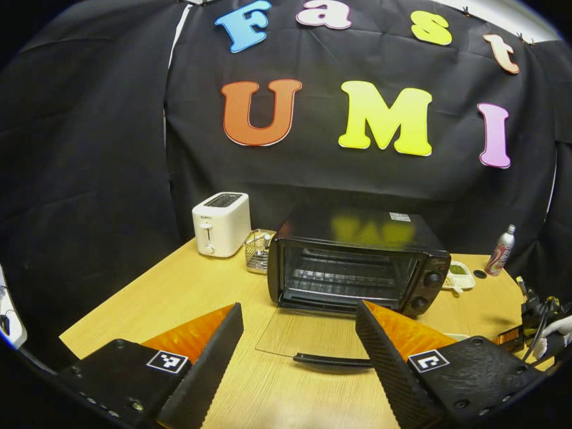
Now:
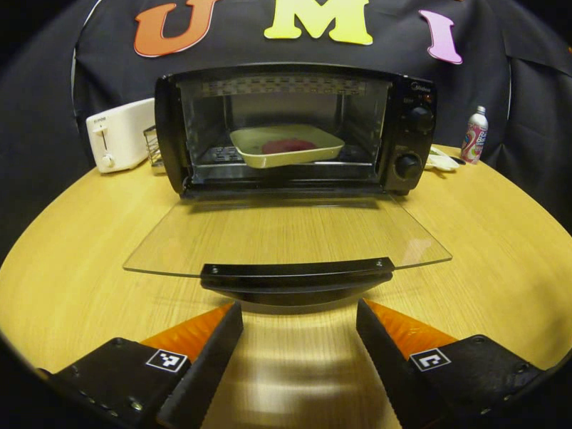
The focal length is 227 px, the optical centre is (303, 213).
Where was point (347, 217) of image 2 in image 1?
hidden
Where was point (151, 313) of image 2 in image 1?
[255, 370]
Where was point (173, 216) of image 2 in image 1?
[269, 314]
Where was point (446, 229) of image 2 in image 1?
hidden
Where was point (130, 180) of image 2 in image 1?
[227, 268]
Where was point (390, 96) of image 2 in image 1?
[417, 266]
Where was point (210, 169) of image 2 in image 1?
[296, 289]
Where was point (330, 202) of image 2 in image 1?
hidden
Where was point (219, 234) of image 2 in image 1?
[297, 332]
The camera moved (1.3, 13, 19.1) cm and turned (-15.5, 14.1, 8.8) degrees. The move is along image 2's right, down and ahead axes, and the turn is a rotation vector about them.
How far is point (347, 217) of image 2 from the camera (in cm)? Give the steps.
Match in image 1: hidden, so can't triangulate
Depth ≈ 26.8 cm
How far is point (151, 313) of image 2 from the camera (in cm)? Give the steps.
Match in image 1: (255, 370)
Lens distortion: too large to triangulate
Depth ≈ 14.4 cm
